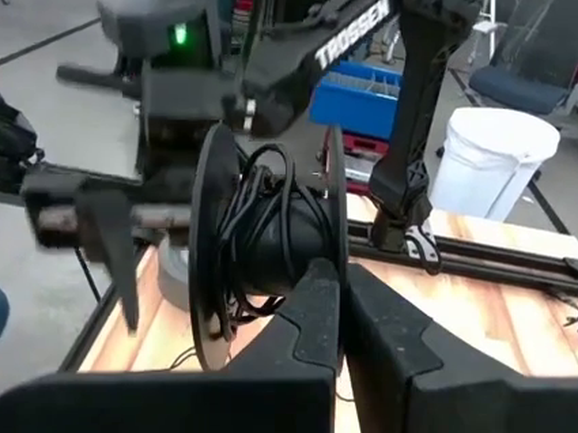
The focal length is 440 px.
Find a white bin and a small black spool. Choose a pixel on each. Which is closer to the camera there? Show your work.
White bin: pixel (487, 161), depth ≈ 171.9 cm
Small black spool: pixel (256, 234), depth ≈ 12.0 cm
Depths: 12.0 < 171.9
Closer: small black spool
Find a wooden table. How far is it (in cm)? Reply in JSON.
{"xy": [501, 324], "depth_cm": 63.5}
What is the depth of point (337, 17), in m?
0.40
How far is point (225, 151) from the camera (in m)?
0.13
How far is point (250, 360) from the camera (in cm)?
6.0
